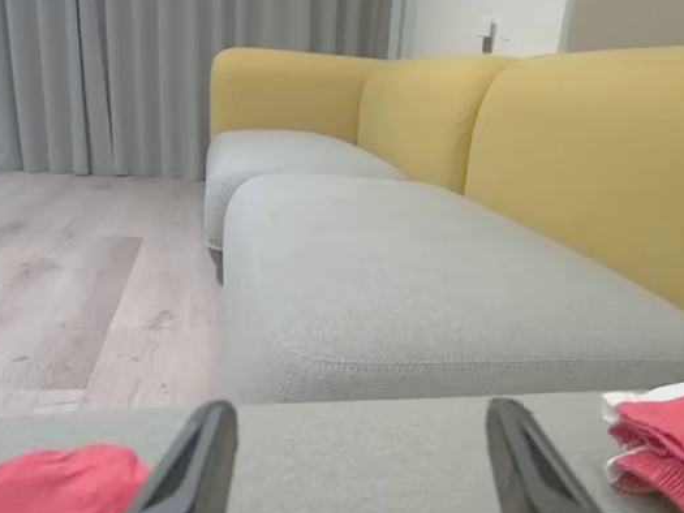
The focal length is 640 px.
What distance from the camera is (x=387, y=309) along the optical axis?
659 mm

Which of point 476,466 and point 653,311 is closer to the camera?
point 476,466

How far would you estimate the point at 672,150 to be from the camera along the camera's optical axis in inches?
36.39

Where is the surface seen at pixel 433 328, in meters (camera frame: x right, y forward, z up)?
(0.092, 0.633, -0.073)

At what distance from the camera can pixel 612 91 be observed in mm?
1107

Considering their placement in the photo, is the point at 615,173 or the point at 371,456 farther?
the point at 615,173

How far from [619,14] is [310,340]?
1386 mm

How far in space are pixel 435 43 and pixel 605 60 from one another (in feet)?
5.785

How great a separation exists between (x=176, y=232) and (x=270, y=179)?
1048mm

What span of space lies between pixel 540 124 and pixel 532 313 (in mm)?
749

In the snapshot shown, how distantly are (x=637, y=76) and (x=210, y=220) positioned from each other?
1.136 metres

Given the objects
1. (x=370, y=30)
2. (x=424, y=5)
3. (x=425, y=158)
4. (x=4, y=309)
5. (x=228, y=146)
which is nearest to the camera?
(x=4, y=309)

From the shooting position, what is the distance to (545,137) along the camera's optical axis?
1.300 metres

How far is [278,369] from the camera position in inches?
23.70

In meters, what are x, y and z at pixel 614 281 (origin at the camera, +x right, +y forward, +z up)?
(0.362, 0.841, -0.034)

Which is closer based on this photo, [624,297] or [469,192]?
[624,297]

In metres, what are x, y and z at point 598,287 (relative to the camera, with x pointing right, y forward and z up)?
(0.321, 0.791, -0.038)

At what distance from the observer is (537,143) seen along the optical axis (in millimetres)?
1329

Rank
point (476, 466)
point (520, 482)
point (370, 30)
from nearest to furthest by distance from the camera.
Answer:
1. point (520, 482)
2. point (476, 466)
3. point (370, 30)

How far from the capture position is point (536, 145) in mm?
1328

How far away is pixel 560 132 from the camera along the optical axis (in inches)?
48.87

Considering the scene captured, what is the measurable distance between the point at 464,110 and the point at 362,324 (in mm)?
1188

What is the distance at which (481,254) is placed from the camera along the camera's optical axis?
84.8 cm
